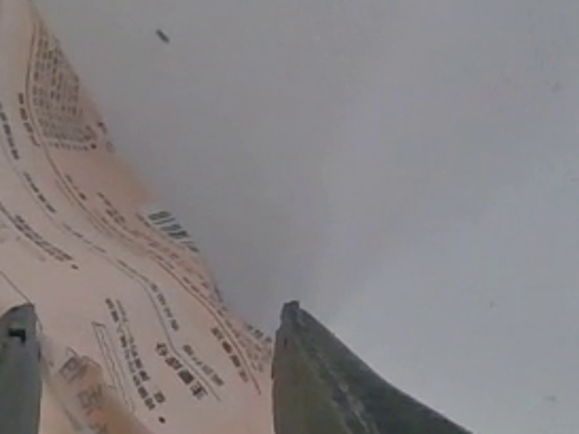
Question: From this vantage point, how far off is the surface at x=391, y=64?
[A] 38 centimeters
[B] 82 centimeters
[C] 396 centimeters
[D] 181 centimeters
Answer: [A]

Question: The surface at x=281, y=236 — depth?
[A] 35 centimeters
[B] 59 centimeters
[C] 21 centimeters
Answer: [A]

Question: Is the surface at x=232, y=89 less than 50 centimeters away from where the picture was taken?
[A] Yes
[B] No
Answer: [A]

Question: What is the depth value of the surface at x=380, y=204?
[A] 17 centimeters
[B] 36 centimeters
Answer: [B]

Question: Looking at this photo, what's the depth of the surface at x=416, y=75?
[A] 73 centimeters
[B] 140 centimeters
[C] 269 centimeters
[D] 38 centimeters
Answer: [D]

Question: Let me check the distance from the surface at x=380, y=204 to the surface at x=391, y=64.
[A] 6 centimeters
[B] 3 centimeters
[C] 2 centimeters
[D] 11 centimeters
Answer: [A]

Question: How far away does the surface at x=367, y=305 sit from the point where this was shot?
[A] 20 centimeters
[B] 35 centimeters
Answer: [B]

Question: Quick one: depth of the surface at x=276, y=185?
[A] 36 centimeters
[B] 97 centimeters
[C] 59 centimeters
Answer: [A]

